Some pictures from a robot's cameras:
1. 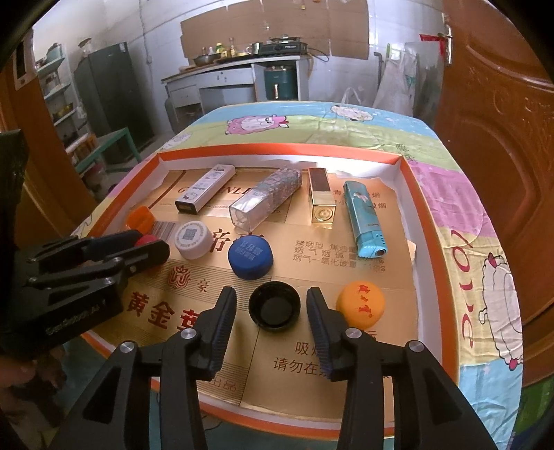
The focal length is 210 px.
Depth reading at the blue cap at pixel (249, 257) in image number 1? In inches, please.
5.3 in
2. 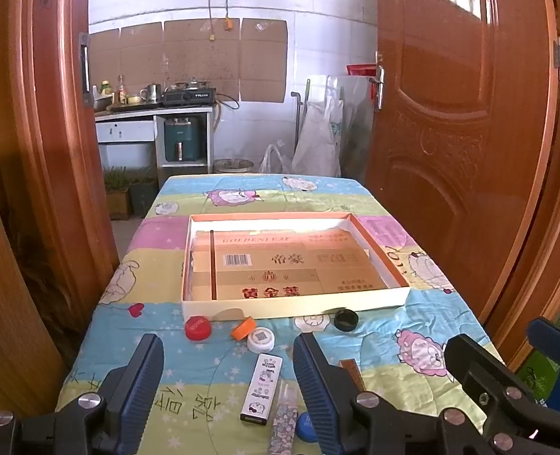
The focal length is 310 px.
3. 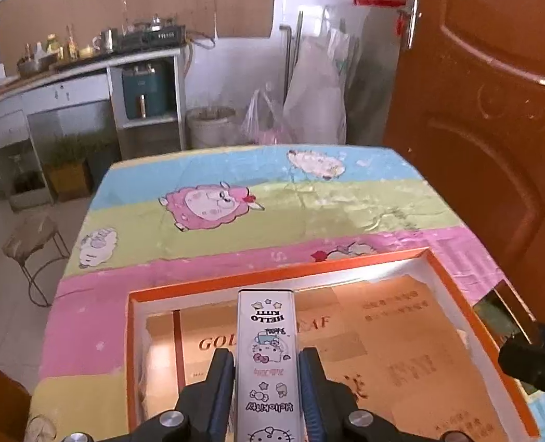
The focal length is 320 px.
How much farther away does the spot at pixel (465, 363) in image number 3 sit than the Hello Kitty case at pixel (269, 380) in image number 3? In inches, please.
4.9 in
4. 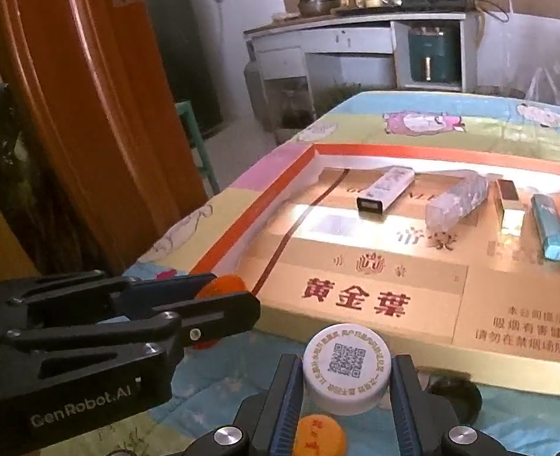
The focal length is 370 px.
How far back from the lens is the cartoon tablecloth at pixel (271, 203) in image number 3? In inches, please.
16.3 in
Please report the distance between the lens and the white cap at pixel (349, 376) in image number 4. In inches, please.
4.3 in
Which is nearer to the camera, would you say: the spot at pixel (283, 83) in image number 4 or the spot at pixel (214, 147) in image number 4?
the spot at pixel (283, 83) in image number 4
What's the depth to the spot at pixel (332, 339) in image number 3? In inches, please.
9.8 in
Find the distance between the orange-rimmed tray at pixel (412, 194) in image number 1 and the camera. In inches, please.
6.1 in
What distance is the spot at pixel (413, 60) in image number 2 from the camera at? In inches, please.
34.4 in
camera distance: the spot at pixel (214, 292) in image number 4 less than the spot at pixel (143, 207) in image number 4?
yes
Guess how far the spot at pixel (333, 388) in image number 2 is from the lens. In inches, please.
3.2 in
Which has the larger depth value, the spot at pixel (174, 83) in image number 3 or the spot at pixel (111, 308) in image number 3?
the spot at pixel (174, 83) in image number 3
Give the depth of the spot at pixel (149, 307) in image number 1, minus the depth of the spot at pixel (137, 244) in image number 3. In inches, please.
-8.3 in
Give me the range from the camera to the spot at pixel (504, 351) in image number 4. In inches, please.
6.9 in
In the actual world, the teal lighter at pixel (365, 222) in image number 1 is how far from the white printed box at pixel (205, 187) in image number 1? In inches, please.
5.8 in
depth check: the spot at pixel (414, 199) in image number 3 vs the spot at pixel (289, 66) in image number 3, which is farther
the spot at pixel (289, 66) in image number 3
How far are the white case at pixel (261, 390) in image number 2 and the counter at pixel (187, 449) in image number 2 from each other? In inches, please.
3.5 in
